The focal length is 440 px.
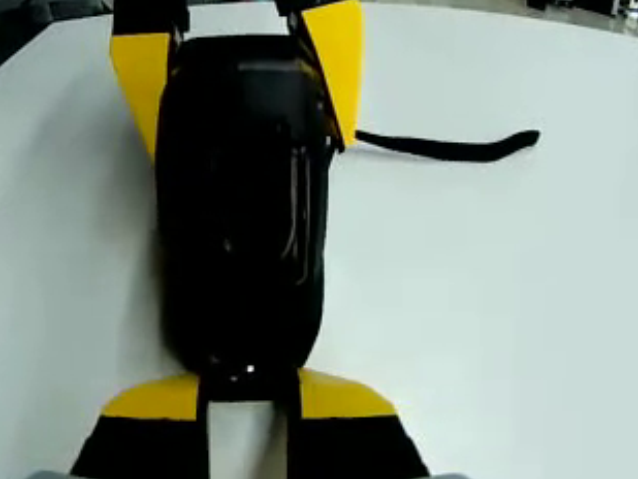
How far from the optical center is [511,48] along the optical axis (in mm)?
367

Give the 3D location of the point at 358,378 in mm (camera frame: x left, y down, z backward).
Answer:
(-14, 45, -137)

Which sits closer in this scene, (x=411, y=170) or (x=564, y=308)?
(x=564, y=308)

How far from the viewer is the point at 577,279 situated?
16.9 cm

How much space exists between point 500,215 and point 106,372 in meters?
0.178

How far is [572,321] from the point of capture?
15.4 centimetres

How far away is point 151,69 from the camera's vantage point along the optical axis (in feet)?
0.398

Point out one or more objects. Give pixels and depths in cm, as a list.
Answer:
- case (242, 203): 9.7 cm

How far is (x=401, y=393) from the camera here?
134 millimetres

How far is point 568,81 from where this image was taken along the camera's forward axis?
324 millimetres

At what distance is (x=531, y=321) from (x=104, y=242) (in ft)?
0.577

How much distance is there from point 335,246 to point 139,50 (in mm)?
105

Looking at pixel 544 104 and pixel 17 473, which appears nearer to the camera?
pixel 17 473

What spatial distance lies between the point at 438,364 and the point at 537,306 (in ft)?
0.170

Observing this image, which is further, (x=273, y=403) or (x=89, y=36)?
(x=89, y=36)

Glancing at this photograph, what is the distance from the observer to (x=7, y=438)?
0.104m

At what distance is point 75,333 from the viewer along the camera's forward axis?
0.450ft

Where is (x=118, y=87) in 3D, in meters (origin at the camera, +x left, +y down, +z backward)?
(0.140, -0.105, -0.270)
